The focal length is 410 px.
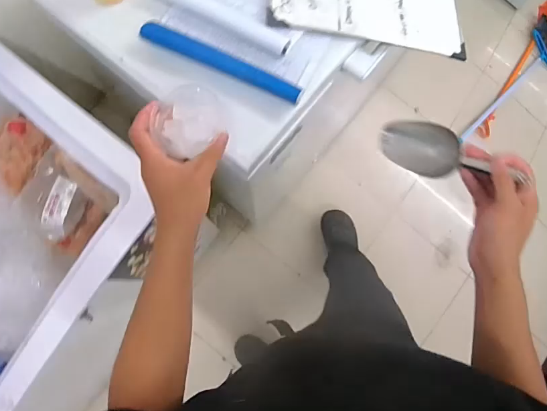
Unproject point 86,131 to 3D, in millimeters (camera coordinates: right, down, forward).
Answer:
(-362, -141, 728)

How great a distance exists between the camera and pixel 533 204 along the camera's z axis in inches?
15.43

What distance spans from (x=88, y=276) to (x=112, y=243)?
0.254ft

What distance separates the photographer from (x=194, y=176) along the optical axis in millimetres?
435

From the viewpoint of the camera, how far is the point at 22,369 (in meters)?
0.641

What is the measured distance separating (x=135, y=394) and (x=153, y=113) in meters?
0.319

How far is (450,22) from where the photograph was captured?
699mm

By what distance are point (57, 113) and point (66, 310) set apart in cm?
39.9

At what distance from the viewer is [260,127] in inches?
25.20

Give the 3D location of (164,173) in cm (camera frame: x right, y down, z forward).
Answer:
(-11.6, -3.4, 42.8)

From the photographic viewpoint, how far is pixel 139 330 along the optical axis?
1.362 feet

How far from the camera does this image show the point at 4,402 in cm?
62.1

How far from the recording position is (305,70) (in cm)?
65.8

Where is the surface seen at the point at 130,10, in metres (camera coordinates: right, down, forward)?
(-0.265, -0.366, 0.674)

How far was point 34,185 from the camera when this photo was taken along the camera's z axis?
899 millimetres
